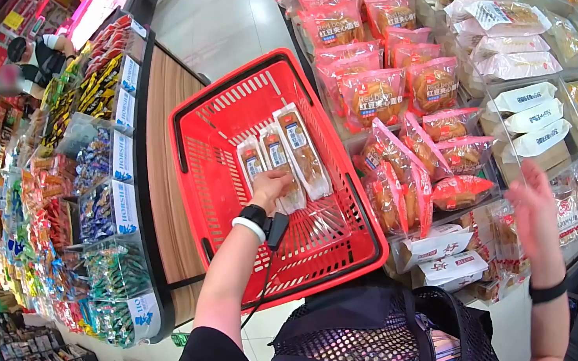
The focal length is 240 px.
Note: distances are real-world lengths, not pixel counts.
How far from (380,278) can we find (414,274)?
11.4cm

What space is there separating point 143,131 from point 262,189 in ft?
2.268

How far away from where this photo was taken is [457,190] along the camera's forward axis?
1.145 ft

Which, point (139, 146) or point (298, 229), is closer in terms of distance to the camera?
point (298, 229)

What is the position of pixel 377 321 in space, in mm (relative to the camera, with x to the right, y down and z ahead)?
(88, 144, 203)

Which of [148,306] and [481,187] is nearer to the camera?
[481,187]

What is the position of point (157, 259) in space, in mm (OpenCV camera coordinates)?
(-474, 270, 733)

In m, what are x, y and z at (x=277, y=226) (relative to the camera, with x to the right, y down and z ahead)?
(-0.023, 0.085, 0.449)

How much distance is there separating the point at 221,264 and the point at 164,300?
21.36 inches

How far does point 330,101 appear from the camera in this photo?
50.7 centimetres

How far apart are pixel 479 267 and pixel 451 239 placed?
7.3 cm

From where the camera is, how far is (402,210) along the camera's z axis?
0.369 m

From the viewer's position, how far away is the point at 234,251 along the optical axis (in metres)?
0.378

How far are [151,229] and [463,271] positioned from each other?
2.944 ft

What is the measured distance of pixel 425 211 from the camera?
360 mm

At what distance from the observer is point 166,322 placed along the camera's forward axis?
0.663 metres

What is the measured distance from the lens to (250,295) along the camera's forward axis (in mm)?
447

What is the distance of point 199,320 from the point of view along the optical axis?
0.270m

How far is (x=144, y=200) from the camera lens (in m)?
0.761

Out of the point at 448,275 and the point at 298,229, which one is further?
the point at 298,229

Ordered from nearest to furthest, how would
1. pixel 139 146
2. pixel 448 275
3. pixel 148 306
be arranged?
pixel 448 275 < pixel 148 306 < pixel 139 146

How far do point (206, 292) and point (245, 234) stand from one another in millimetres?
128

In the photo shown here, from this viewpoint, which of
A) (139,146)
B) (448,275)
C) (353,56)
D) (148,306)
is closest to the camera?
(448,275)
